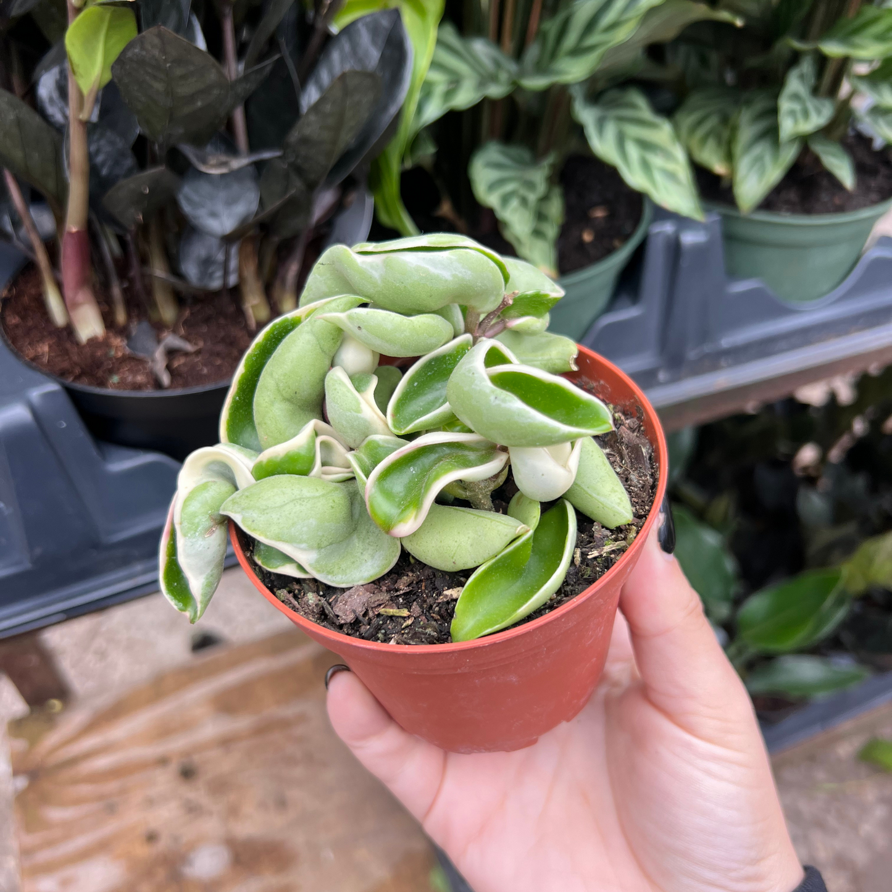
| the terracotta plastic pot at column 511, row 657 range from camera | 24 cm |
| depth reading for the hoya carnosa compacta variegated | 23 cm |
| the spot at pixel column 455, row 696 distance from viewpoint | 26 cm |
| the spot at pixel column 465, row 275 range from camera | 21 cm |
| Euclidean distance the hoya carnosa compacta variegated at column 403, row 437 to the terracotta plastic pot at column 511, row 657 | 6 cm |
| depth reading for the spot at pixel column 424, row 284 | 21 cm |
| est. distance the spot at pixel column 489, row 323 to the spot at pixel column 465, row 275 | 3 cm |
